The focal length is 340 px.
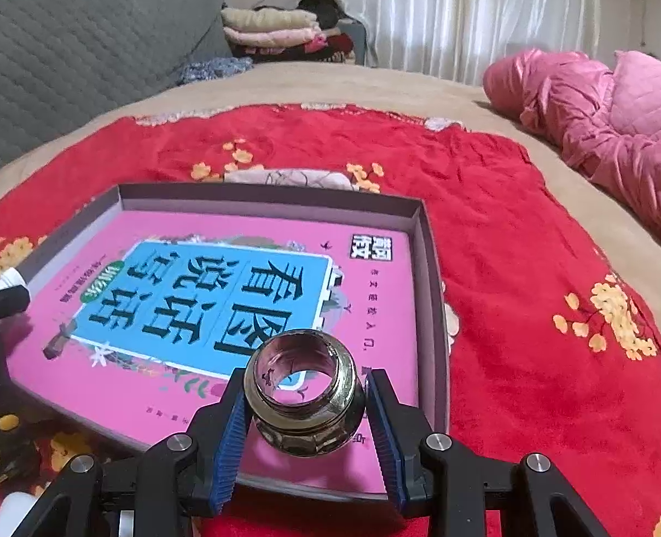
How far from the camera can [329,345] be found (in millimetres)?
111

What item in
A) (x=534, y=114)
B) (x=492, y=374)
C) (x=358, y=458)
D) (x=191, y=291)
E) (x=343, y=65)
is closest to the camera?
(x=358, y=458)

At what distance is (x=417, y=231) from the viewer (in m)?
0.260

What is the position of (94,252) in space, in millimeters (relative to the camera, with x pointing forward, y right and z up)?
(247, -208, 18)

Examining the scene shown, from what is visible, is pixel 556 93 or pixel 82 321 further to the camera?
pixel 556 93

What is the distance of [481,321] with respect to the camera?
0.202m

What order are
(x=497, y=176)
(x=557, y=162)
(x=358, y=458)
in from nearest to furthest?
(x=358, y=458) → (x=497, y=176) → (x=557, y=162)

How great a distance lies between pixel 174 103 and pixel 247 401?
879mm

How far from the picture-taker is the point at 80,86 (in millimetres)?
670

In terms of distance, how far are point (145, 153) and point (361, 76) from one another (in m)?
0.998

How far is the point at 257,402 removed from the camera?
9.7cm

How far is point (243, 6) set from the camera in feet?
5.731

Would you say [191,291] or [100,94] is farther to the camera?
[100,94]

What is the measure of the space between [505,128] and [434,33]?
2041 millimetres

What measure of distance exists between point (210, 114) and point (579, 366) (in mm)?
666

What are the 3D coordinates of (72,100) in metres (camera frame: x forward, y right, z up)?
(0.656, -0.712, 0.493)

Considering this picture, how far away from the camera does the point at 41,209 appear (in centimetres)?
30.5

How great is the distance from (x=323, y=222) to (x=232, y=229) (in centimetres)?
7.8

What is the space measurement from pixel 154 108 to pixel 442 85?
1069 mm

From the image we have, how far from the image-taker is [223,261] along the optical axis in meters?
0.240

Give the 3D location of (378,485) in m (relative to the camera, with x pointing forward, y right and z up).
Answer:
(0.121, 0.022, -0.091)

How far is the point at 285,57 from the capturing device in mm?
1560

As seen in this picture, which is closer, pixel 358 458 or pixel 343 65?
pixel 358 458
